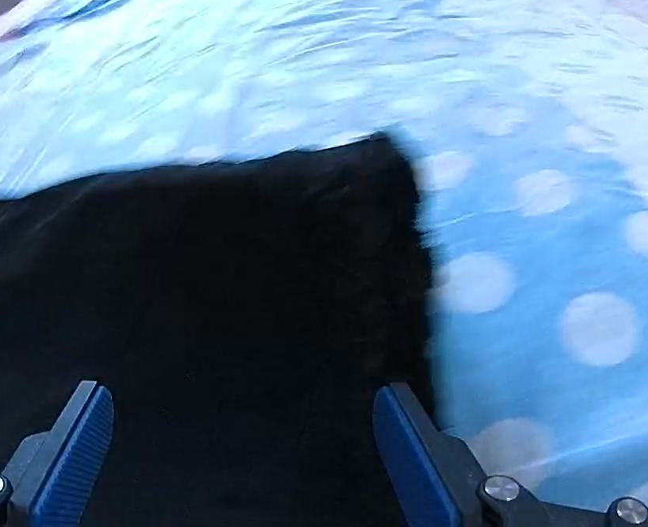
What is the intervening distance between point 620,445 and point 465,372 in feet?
0.207

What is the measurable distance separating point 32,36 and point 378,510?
89.5 centimetres

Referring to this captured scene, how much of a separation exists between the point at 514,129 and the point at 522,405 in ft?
0.537

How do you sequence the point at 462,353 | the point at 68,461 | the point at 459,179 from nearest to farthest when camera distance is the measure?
the point at 68,461 → the point at 462,353 → the point at 459,179

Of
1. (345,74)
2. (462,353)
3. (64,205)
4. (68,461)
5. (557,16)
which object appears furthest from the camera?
(557,16)

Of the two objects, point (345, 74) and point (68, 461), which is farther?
point (345, 74)

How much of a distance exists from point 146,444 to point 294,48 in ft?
1.162

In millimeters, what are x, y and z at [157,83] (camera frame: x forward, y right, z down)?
(401, -147, -165)

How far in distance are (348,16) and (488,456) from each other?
431 millimetres

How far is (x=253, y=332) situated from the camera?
6.52 inches

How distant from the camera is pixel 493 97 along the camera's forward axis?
28.8 centimetres

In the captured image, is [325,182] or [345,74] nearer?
[325,182]

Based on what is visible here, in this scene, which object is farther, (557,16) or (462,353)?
(557,16)

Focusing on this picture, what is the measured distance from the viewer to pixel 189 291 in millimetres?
174

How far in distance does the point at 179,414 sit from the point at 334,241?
81mm

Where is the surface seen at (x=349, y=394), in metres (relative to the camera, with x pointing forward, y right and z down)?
(0.154, 0.009, 0.042)

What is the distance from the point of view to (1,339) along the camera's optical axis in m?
0.187

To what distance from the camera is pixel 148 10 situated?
61.4cm

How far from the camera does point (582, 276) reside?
17.3 centimetres

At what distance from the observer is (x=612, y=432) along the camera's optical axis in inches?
5.14

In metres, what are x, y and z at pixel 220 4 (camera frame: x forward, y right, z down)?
(0.555, -0.123, -0.338)

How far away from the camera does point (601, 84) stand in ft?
0.916

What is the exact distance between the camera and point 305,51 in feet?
1.287
